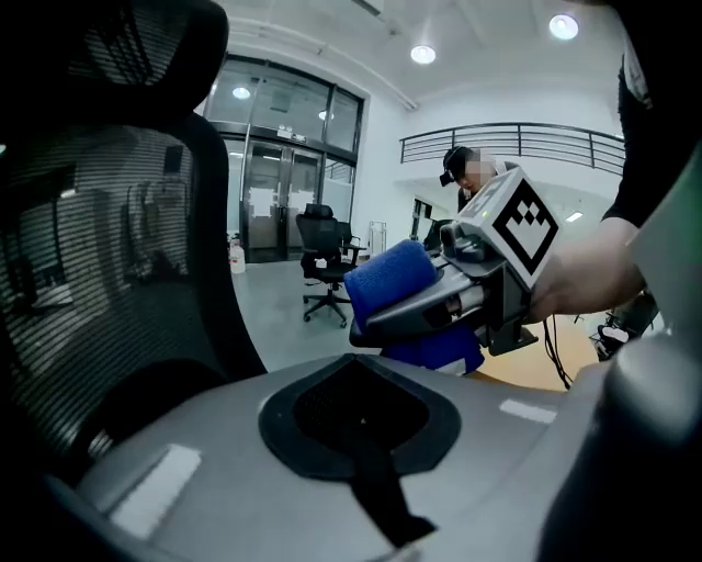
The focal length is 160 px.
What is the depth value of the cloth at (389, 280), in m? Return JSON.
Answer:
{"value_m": 0.15}
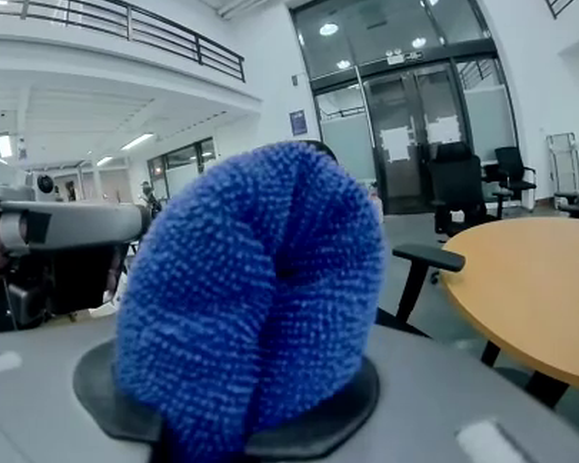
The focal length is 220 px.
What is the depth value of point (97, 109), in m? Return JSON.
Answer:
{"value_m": 2.06}
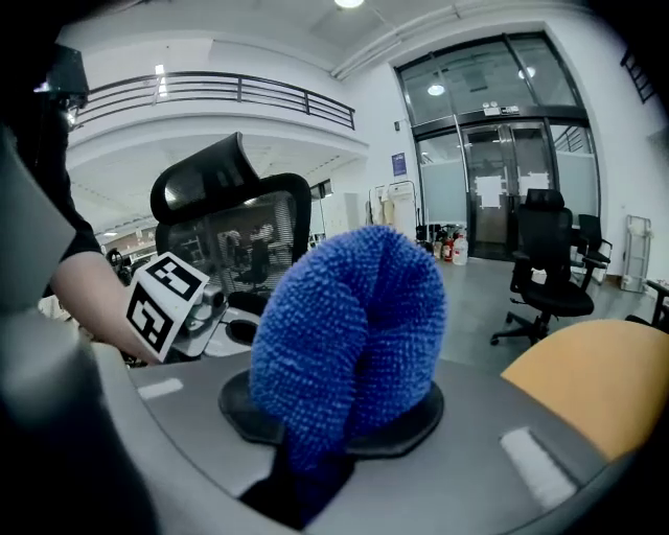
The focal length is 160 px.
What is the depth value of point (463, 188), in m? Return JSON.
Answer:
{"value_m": 2.27}
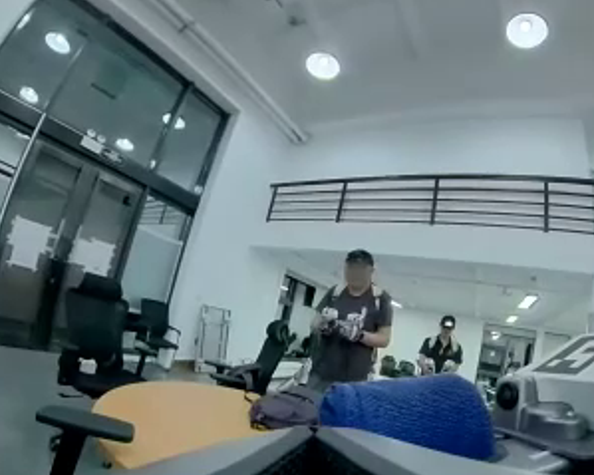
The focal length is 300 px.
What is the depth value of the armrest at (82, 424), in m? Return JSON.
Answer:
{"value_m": 0.52}
